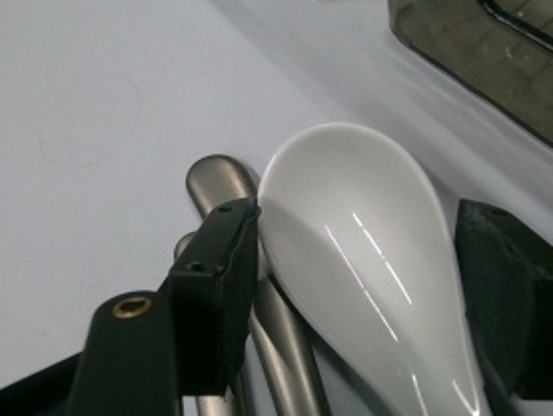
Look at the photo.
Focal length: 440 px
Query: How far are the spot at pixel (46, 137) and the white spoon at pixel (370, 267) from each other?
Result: 5.1 inches
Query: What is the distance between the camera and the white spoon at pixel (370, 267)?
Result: 3.5 inches
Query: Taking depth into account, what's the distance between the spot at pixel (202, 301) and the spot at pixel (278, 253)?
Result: 1.1 inches
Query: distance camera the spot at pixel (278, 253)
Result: 3.7 inches
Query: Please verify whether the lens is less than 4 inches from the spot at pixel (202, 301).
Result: Yes
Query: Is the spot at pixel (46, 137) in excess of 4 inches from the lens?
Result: Yes
